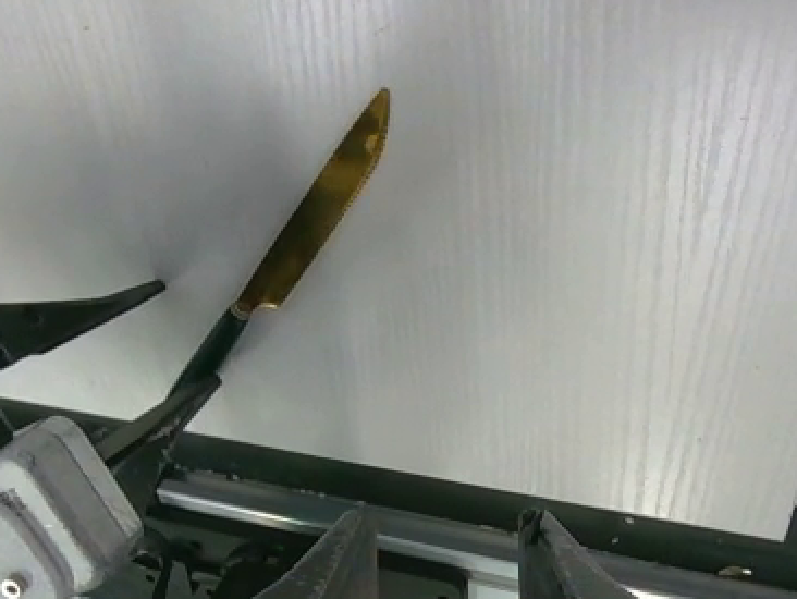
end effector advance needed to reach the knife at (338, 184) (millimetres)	178
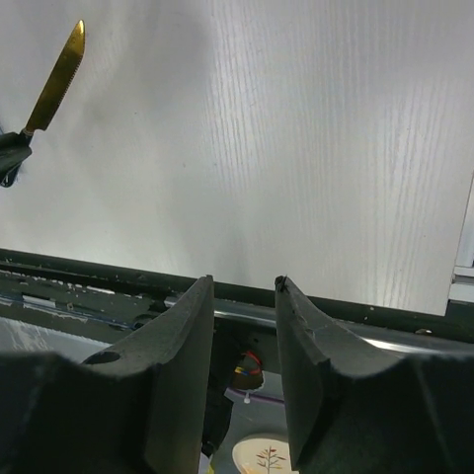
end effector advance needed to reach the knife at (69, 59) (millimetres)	198
